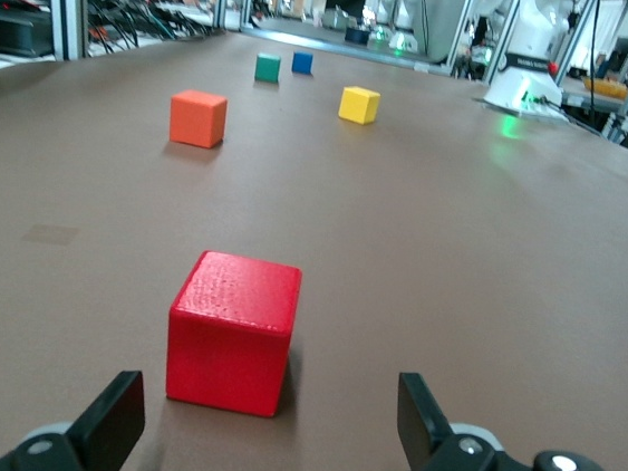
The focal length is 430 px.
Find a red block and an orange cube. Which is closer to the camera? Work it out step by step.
Red block: at (232, 314), depth ≈ 16.9 cm
Orange cube: at (197, 119), depth ≈ 46.5 cm
Comparison: 16.9 < 46.5
Closer to the camera: red block
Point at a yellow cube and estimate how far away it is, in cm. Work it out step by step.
Position in the image: (358, 103)
Endpoints: (342, 101), (376, 109)
Apparent span = √((376 − 342)² + (109 − 101)²) = 35 px
True span ≈ 6.1 cm
Distance = focal length × true span ÷ apparent span = 430 × 6.1 ÷ 35 = 74.9 cm
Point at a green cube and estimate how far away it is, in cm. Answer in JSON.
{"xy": [267, 63], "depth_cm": 91.4}
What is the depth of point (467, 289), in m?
0.311
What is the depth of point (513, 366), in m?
0.244
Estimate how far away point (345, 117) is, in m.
0.743
